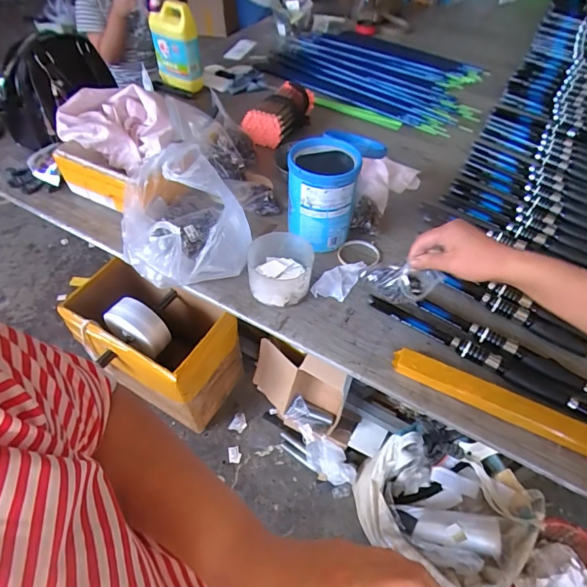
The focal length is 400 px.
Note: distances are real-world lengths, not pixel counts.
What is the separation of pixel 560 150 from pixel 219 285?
940mm

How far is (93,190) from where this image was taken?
81.3 centimetres

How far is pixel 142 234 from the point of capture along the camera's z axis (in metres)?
0.72

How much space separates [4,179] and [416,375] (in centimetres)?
95.5

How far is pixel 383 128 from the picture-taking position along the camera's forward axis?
1.09 m

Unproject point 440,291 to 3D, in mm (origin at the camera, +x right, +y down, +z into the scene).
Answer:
(270, -3, 735)

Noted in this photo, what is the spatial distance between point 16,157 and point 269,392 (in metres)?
0.93

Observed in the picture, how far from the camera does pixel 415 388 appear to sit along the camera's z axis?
0.61m

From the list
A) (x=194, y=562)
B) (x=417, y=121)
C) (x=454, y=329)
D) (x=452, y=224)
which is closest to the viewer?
(x=194, y=562)

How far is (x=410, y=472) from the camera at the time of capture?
0.92 meters

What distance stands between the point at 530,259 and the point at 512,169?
0.63 metres

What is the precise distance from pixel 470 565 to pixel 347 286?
60.9 centimetres

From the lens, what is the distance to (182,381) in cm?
107.7

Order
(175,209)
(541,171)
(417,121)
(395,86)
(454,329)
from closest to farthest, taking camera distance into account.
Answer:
(454,329), (175,209), (541,171), (417,121), (395,86)

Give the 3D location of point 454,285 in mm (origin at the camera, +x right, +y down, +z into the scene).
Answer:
(295, -16, 734)

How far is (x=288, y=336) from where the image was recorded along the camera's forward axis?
0.67m

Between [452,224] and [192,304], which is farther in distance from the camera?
[192,304]

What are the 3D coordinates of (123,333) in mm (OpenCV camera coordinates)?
(-484, 113, 1141)

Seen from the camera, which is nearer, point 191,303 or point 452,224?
point 452,224

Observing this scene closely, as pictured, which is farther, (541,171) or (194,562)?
(541,171)

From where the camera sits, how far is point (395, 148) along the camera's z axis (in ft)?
3.27

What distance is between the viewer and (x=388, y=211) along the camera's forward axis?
0.86 metres

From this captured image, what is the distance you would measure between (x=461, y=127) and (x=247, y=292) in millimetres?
819
